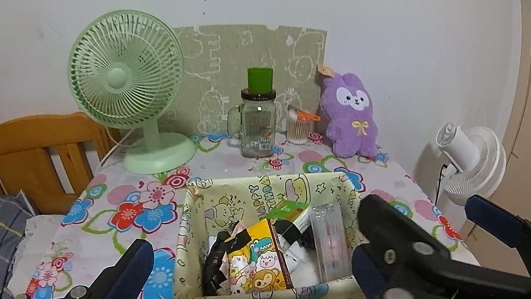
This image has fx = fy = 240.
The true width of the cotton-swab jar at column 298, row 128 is sixty-nine millimetres.
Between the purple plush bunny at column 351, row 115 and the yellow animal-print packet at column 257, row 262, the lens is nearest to the yellow animal-print packet.
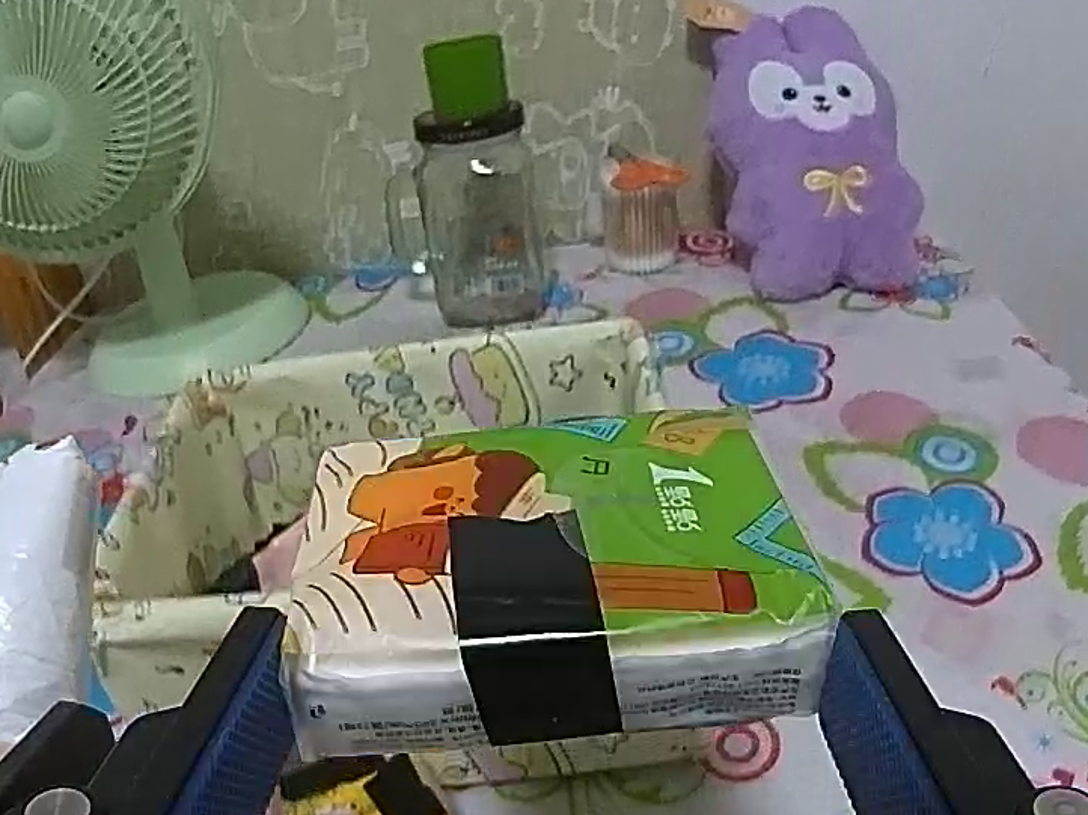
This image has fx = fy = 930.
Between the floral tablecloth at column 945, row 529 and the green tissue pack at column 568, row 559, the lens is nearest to the green tissue pack.
